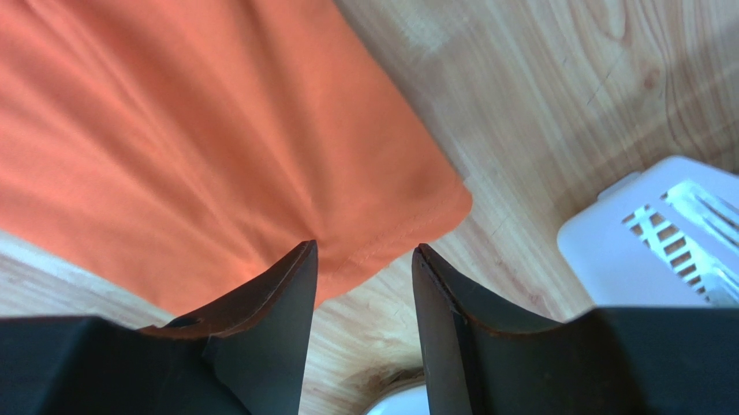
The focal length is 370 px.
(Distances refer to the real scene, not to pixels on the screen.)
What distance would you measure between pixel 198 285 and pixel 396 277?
0.120m

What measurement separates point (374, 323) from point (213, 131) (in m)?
0.171

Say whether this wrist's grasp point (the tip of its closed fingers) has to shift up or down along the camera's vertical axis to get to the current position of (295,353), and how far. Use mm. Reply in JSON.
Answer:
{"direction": "down", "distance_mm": 25}

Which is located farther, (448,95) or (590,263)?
(590,263)

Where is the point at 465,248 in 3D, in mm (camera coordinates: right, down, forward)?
(63, 26, 232)

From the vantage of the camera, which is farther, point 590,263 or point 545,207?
point 545,207

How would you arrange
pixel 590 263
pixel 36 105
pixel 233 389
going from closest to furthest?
pixel 233 389 < pixel 36 105 < pixel 590 263

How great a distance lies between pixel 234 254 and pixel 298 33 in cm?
12.1

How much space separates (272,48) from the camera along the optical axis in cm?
14.8

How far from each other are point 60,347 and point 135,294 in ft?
0.708

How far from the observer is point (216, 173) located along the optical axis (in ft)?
0.574

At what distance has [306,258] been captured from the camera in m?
0.125

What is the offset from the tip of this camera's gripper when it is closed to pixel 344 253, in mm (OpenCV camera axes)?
(-11, 10, 64)

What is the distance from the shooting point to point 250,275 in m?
0.217

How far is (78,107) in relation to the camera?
0.498 ft

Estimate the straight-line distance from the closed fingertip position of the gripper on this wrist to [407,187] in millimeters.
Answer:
56

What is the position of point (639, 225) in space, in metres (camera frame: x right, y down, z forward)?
(0.171, 0.012, 0.229)

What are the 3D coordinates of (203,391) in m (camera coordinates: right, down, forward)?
(-0.024, 0.028, 0.056)

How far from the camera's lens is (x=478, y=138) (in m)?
0.186

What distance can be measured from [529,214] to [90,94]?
227mm

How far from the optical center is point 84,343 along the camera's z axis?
33 millimetres

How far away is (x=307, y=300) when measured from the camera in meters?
0.125

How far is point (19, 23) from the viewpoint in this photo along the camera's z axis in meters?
0.133

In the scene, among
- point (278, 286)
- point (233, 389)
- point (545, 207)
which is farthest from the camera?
point (545, 207)

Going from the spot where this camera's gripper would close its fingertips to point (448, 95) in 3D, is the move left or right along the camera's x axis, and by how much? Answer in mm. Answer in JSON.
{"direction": "right", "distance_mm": 39}

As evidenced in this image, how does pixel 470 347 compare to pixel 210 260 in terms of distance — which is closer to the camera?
pixel 470 347

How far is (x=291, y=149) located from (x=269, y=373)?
0.372 feet
